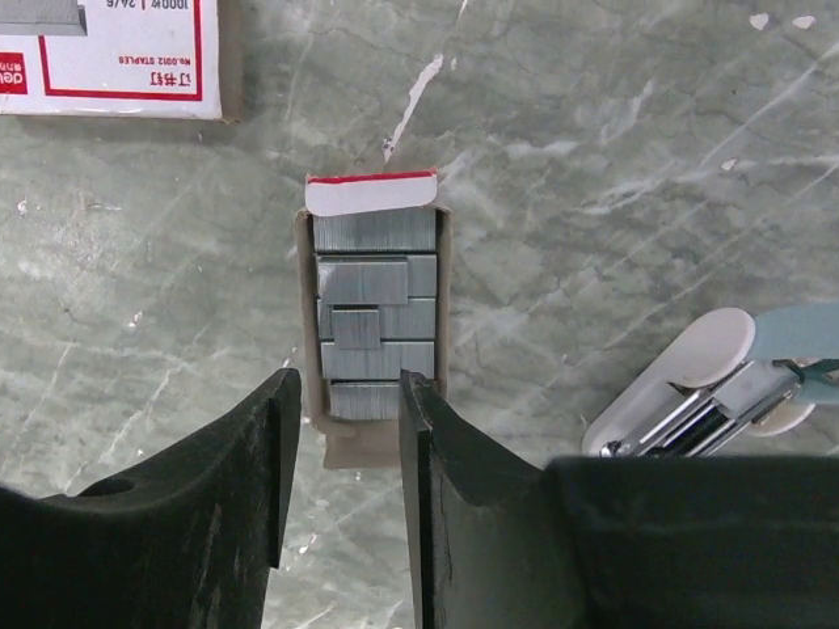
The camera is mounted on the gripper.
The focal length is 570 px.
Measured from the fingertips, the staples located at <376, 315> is 2.6 cm away.
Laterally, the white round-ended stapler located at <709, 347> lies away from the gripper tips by 9.9 cm right.
